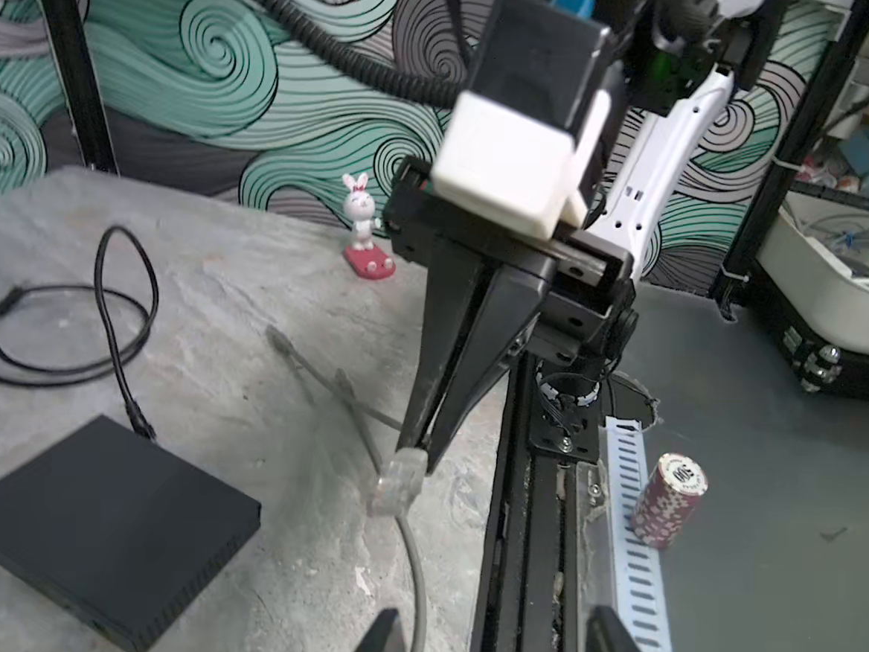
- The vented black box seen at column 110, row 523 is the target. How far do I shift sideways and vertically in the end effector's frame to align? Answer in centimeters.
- Left 25.4 cm, then down 16.6 cm
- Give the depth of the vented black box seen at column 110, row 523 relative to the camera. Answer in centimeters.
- Approx. 33.6 cm
